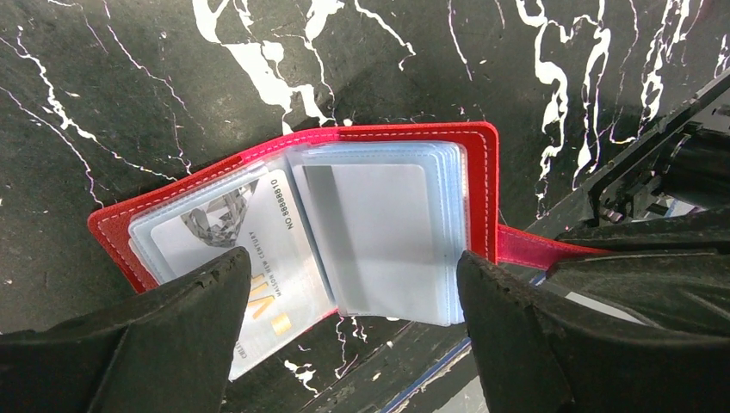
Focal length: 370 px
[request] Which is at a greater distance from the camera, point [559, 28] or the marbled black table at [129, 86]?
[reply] Point [559, 28].
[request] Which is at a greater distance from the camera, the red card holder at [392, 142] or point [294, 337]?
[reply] Point [294, 337].
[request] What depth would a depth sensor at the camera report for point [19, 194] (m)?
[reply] 0.117 meters.
